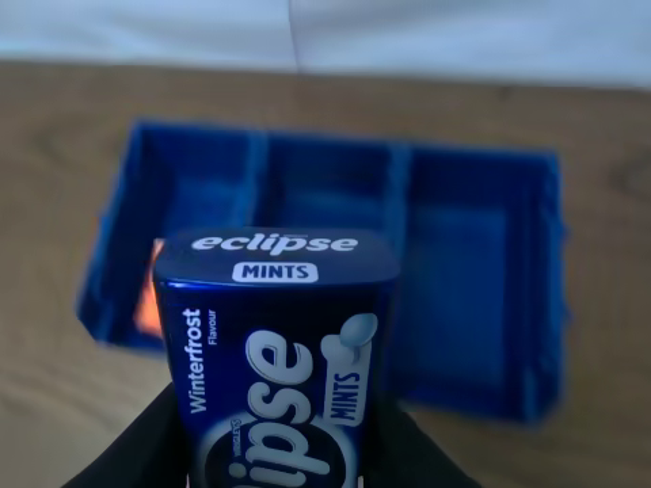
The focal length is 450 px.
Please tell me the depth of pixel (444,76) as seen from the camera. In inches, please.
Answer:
It's 16.5 inches away.
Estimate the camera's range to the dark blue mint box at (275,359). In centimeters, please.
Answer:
Approximately 6.5 centimeters.
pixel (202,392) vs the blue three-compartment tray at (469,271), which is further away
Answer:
It's the blue three-compartment tray at (469,271).
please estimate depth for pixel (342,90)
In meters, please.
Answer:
The depth is 0.427 meters.
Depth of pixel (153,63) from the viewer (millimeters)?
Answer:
Roughly 449 millimeters from the viewpoint.
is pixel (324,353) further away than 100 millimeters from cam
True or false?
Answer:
False
